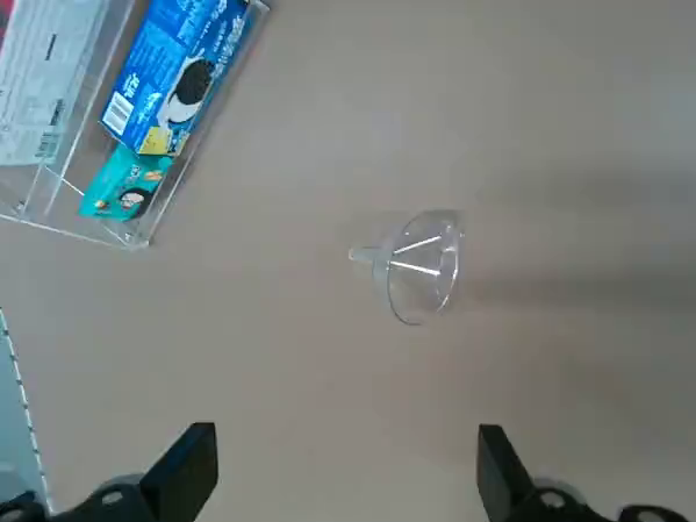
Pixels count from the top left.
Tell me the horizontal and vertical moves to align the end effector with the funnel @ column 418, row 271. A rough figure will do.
right by 5 centimeters and up by 2 centimeters
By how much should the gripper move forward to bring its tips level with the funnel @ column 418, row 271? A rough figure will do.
about 35 centimeters
